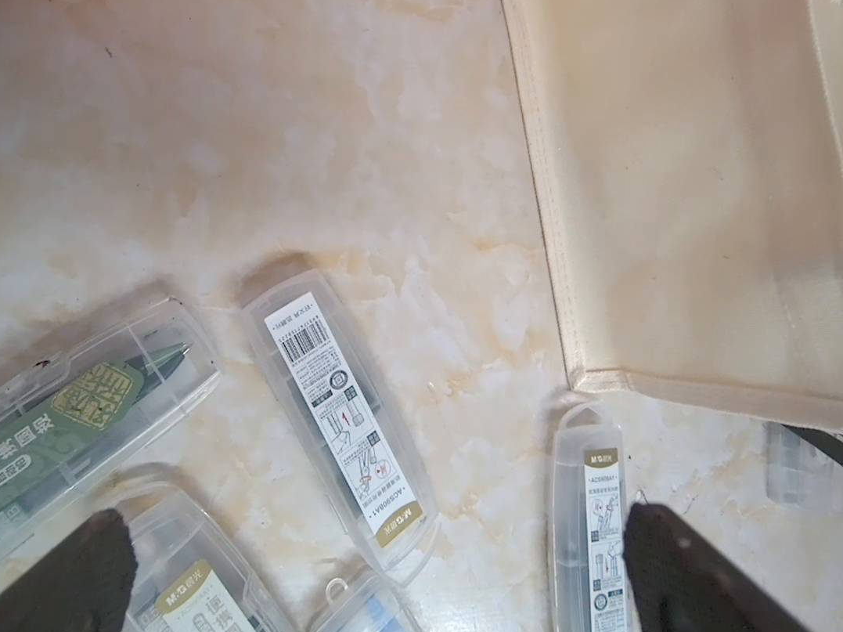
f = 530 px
the cream canvas bag at pixel (697, 162) axial distance ahead of gripper: 15.5 centimetres
the cream canvas bag at pixel (697, 162) lateral offset relative to the gripper: 14.1 centimetres to the right
